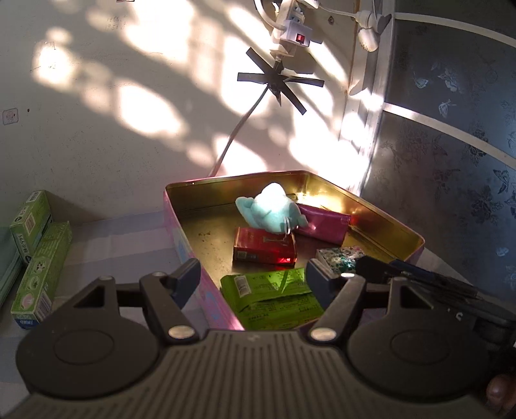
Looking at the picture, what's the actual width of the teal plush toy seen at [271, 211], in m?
Approximately 0.071 meters.
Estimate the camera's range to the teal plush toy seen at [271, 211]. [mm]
The depth is 321 millimeters.
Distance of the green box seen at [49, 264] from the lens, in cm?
Its depth is about 22.4 centimeters.
